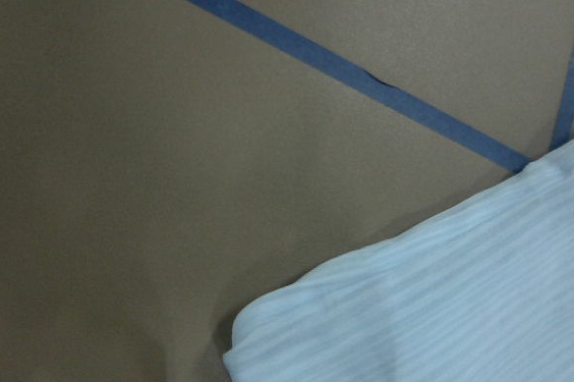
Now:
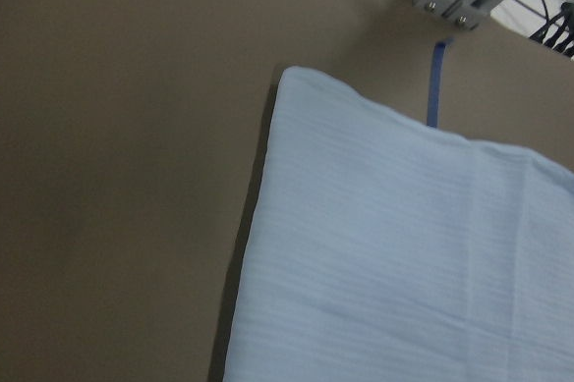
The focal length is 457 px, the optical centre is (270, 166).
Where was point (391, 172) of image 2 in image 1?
out of view
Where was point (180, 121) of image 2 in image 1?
out of view
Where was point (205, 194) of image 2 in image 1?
out of view
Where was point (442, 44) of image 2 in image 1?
out of view
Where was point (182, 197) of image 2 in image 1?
out of view
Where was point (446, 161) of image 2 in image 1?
out of view
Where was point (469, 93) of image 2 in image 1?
out of view
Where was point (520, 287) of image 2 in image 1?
out of view
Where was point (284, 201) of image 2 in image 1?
out of view
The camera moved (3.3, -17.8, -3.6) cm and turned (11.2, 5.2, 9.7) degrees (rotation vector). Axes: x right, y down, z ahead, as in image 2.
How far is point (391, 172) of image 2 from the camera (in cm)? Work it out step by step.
In image 1: out of view, so can't triangulate
Estimated depth ≈ 33.4 cm
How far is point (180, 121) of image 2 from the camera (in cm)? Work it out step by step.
In image 1: out of view, so can't triangulate
Estimated depth ≈ 29.5 cm
